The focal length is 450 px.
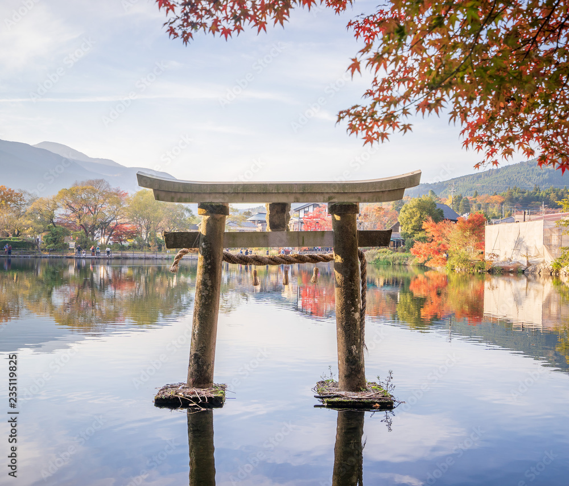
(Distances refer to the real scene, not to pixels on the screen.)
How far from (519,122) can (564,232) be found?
711 inches

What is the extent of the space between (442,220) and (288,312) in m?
33.6

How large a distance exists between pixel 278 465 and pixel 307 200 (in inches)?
115

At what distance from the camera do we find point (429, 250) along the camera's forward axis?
3781 centimetres

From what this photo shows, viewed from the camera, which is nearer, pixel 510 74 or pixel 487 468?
pixel 510 74

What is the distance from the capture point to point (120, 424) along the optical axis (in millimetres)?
5195

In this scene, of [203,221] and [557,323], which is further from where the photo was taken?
[557,323]

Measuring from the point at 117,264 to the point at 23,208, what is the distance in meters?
23.0

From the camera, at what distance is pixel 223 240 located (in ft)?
18.9

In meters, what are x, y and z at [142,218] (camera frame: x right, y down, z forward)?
(-16.99, -2.89, 53.72)

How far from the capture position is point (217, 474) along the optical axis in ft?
13.9

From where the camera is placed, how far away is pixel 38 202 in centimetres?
4738

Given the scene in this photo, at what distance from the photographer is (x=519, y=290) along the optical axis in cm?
2078

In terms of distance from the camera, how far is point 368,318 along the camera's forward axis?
13.2m

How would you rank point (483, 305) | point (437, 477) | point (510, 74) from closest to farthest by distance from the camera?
point (510, 74) < point (437, 477) < point (483, 305)

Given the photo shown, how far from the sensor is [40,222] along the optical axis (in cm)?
4856

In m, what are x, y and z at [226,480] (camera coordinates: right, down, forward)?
(-0.54, 2.19, 4.14)

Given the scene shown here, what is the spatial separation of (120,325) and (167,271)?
66.2 feet

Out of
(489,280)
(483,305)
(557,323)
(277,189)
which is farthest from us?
(489,280)

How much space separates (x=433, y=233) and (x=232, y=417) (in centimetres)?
3454

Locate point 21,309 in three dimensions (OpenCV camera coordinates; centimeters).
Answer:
(-758, 193, 1293)

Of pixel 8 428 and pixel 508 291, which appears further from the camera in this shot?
pixel 508 291

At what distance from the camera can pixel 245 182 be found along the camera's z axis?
213 inches
